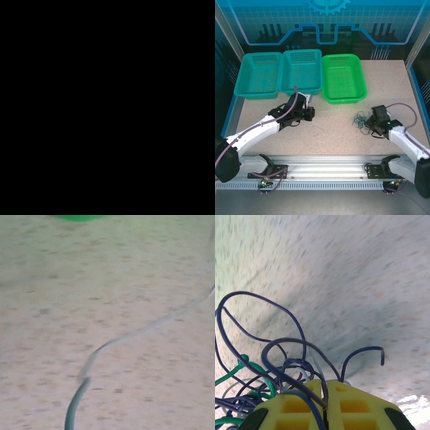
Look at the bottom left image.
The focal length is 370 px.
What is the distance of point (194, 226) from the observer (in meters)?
0.325

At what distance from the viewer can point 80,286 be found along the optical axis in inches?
10.27

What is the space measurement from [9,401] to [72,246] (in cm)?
11.8

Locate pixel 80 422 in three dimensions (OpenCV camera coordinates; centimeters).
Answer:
(-1.8, 6.5, 23.7)

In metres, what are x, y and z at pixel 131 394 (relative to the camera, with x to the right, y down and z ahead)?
(0.016, 0.050, 0.259)

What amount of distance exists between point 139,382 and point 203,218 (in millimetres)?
160

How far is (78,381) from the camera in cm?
24.3

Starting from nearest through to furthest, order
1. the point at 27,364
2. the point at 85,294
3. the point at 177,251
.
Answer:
the point at 27,364 → the point at 85,294 → the point at 177,251

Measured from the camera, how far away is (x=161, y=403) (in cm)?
26.8

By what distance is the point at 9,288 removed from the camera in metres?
0.237

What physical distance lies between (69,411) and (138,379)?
0.058 meters

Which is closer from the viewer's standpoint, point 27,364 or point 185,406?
point 27,364

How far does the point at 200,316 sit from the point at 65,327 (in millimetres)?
116

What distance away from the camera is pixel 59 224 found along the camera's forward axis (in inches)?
10.43

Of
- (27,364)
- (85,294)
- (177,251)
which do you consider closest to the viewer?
(27,364)

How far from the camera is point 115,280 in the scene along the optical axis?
276 mm

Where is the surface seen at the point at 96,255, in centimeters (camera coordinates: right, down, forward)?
(-0.9, -4.9, 27.3)

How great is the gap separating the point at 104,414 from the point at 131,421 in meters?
0.021

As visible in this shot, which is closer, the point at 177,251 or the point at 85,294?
the point at 85,294

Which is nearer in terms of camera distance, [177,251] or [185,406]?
[185,406]

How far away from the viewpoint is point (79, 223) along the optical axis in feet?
0.898

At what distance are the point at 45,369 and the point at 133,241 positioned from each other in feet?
0.408

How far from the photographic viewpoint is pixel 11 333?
0.230 m
